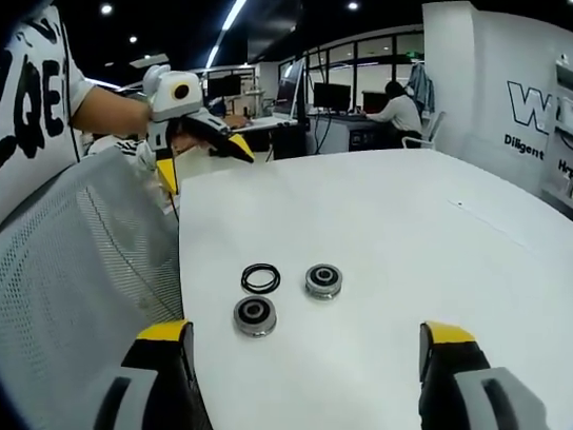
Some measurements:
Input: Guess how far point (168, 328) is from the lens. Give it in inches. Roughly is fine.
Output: 5 in
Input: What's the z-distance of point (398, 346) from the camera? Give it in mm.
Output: 166 mm
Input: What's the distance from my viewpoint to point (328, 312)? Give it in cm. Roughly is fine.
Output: 21 cm
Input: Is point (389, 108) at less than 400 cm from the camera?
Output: yes
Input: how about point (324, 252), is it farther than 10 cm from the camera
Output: yes
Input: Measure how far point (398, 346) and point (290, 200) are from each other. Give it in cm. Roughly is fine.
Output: 33 cm
